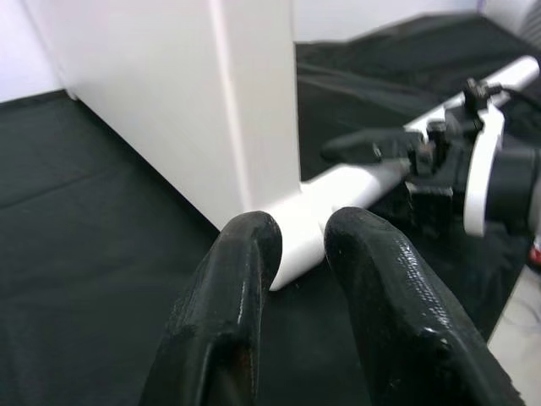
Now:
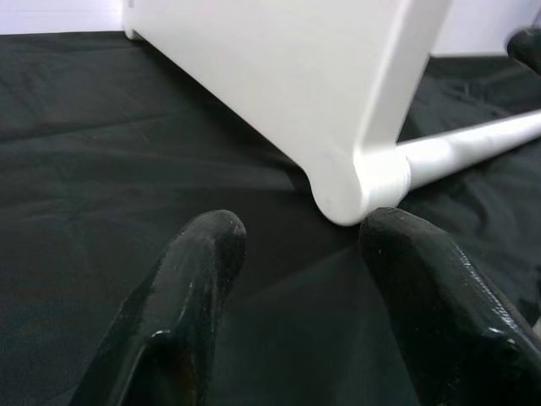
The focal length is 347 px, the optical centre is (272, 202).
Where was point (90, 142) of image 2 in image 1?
[20, 216]
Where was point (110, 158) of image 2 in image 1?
[39, 231]
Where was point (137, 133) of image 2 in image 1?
[69, 198]
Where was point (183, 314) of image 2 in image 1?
on the gripper
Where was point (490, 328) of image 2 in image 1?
on the gripper
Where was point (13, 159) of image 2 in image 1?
out of view
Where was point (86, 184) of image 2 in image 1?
[11, 264]
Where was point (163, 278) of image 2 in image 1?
on the gripper
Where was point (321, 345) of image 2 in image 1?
out of view
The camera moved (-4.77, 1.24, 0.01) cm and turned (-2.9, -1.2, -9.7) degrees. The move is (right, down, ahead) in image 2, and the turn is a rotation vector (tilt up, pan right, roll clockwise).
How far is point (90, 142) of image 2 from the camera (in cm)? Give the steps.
In image 1: (20, 216)
Lens distortion: small
Corrected for the turn = (20, 216) rotated by (2.9, 1.2, 9.7) degrees = (33, 157)
Shift in x = 33 - 90 = -57 px
Pixels from centre = 33 - 272 = -239 px
Depth = (focal length * move right - pixels from centre * move ahead) / shift = (347 * (-4.77) - (-239) * 0.01) / (-57) = (-1655.19 - (-2.39)) / (-57) = -1652.8 / (-57) = 29.0 cm
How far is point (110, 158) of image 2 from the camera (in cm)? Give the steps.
In image 1: (39, 231)
Lens distortion: small
Corrected for the turn = (39, 231) rotated by (2.9, 1.2, 9.7) degrees = (49, 175)
Shift in x = 49 - 110 = -61 px
Pixels from centre = 49 - 272 = -223 px
Depth = (focal length * move right - pixels from centre * move ahead) / shift = (347 * (-4.77) - (-223) * 0.01) / (-61) = (-1655.19 - (-2.23)) / (-61) = -1652.96 / (-61) = 27.1 cm
